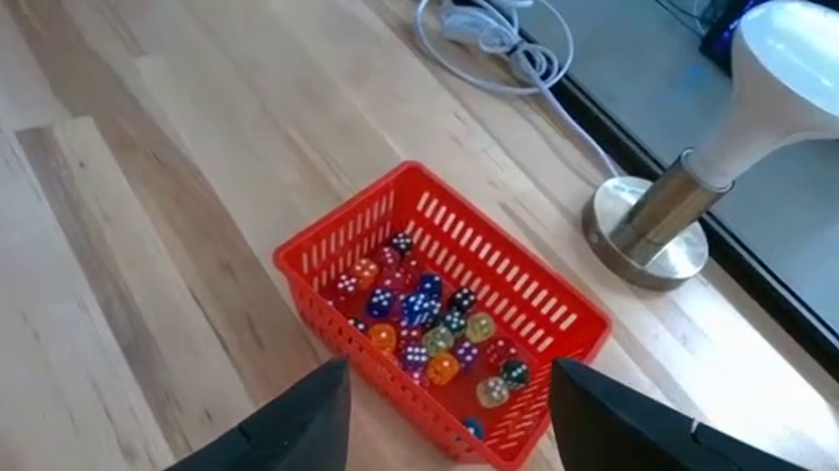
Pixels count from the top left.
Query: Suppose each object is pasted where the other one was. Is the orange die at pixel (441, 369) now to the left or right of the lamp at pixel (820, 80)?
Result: right
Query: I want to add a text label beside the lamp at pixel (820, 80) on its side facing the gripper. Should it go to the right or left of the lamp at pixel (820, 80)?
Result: left
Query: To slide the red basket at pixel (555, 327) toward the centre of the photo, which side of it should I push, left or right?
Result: right
